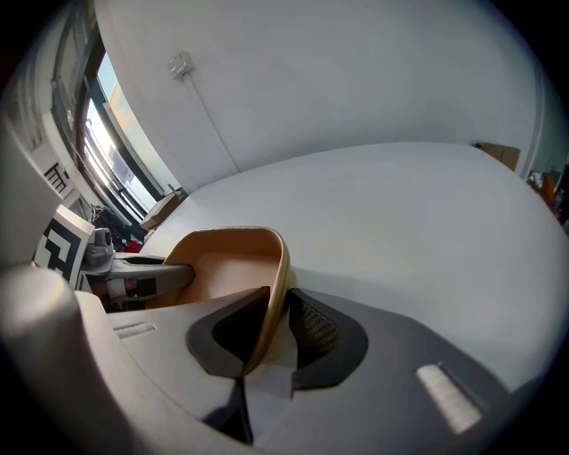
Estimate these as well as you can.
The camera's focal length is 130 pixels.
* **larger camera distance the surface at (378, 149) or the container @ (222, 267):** the surface at (378, 149)
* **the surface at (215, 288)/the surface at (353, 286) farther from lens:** the surface at (215, 288)
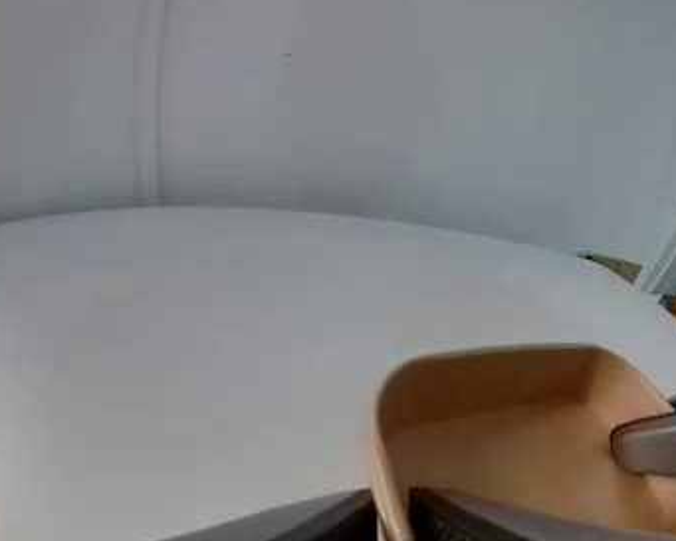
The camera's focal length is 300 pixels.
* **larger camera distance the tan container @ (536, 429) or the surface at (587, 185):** the surface at (587, 185)
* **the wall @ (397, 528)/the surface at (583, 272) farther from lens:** the surface at (583, 272)
